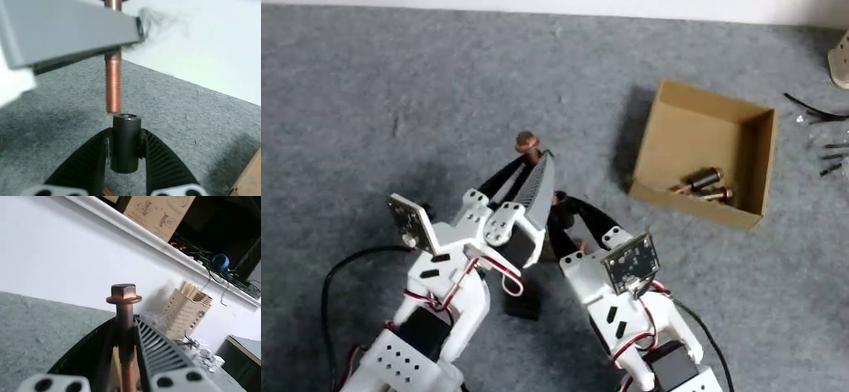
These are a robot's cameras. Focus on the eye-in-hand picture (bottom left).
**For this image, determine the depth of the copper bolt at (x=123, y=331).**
11.3 centimeters

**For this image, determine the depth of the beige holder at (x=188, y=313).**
61.4 centimeters

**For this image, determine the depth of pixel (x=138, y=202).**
49.3 centimeters

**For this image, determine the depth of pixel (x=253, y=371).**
118.3 centimeters

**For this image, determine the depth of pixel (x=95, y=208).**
40.8 centimeters

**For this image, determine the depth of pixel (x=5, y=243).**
36.2 centimeters

